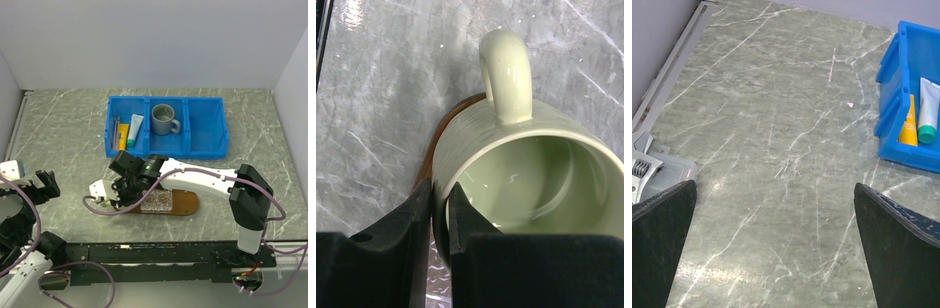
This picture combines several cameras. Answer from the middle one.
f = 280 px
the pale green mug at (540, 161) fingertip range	76 millimetres
